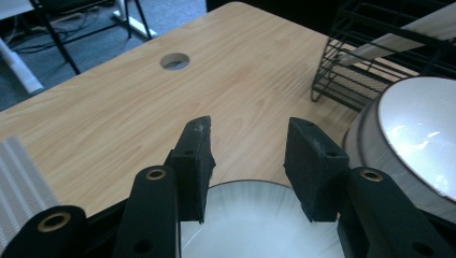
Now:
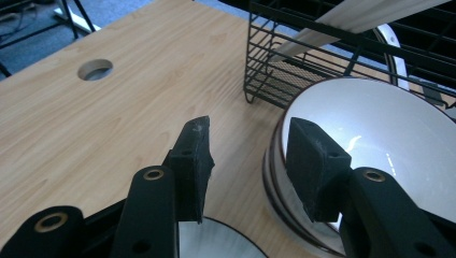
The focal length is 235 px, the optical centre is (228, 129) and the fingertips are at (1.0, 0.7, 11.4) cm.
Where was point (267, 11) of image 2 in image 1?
[350, 16]
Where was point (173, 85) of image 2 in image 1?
[244, 80]
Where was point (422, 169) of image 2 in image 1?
out of view
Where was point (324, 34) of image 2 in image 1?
[407, 40]
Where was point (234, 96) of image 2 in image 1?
[300, 94]
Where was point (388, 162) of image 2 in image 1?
out of view
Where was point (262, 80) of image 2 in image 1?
[327, 82]
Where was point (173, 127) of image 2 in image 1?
[245, 115]
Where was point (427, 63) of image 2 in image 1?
out of view
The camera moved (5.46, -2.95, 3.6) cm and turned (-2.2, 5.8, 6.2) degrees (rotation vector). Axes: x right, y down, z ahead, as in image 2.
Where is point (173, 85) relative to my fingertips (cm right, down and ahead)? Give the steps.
In image 1: (244, 80)
Lens distortion: small
Without the rotation = (244, 80) rotated by (2.2, -5.8, -6.2) degrees = (214, 70)
Disparity in x = 214 - 173 = 41 px
Pixels from centre = 214 - 228 = -14 px
Depth = (focal length * move right - pixels from centre * move ahead) / disparity = (235 * 5.46 - (-14) * 3.6) / 41 = (1283.1 - (-50.4)) / 41 = 1333.5 / 41 = 32.5 cm
Right of the camera = (x - centre x) * depth / focal length = (173 - 228) * 32.5 / 235 = -7.6 cm
Down from the camera = (y - centre y) * depth / focal length = (85 - 129) * 32.5 / 235 = -6.1 cm
From the fingertips = (right, down, depth) - fingertips = (-7.6, -6.1, 32.5) - (1.0, 0.7, 11.4) = (-8.6, -6.8, 21.1) cm
Is that point where the fingertips would close? no
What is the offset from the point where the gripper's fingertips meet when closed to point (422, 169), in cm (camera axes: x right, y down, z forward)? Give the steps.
In image 1: out of view, so can't triangulate
Depth ≈ 15.4 cm
Right of the camera ≈ 12.9 cm
Down from the camera ≈ 2.6 cm
From the fingertips = (right, down, depth) - fingertips = (12.9, 2.6, 15.4) - (1.0, 0.7, 11.4) = (11.9, 1.9, 4.0) cm
Is that point where the fingertips would close? no
